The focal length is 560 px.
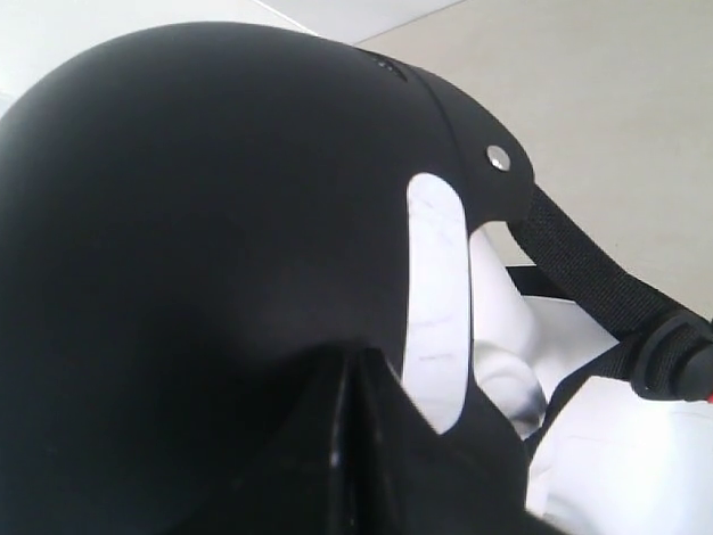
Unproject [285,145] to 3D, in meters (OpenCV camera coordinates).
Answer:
(-0.015, -0.027, 0.121)

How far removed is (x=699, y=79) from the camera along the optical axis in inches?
17.45

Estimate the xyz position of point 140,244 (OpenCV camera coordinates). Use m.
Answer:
(-0.042, -0.005, 0.109)

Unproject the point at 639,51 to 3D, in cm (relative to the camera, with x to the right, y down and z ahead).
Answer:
(25.2, -19.3, 50.0)

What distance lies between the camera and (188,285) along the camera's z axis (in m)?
0.108

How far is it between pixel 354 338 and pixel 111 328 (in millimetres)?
47

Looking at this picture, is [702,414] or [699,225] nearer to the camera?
[702,414]

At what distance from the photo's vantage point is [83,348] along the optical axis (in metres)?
0.104

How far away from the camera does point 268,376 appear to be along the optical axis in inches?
4.33

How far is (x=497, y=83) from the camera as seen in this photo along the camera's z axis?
2.146 ft

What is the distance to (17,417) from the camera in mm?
102

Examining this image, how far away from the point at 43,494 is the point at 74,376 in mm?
21

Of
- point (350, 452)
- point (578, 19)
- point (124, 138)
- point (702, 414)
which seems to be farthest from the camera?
point (578, 19)

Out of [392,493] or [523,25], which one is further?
[523,25]

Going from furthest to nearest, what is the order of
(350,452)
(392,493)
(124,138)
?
(124,138), (350,452), (392,493)

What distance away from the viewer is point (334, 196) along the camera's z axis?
0.121 metres

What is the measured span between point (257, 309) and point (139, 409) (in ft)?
0.091

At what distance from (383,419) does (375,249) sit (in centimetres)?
4.2

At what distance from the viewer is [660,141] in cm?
45.6

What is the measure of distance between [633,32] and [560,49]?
83 millimetres

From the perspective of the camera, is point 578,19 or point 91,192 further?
point 578,19

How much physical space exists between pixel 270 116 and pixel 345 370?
57 mm

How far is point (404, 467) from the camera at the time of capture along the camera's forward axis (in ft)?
0.248
